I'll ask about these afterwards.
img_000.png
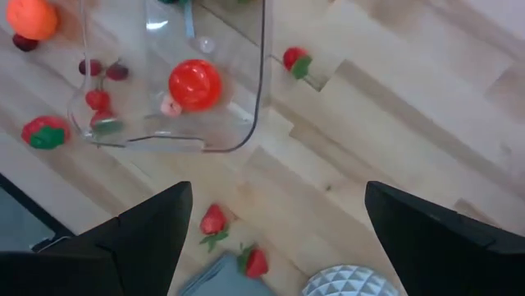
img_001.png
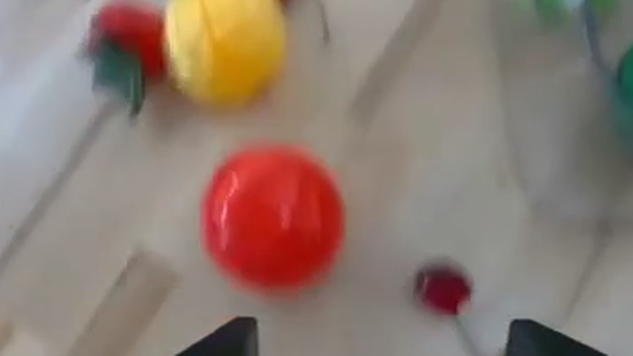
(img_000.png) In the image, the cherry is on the left.
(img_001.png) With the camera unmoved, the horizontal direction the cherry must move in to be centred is left.
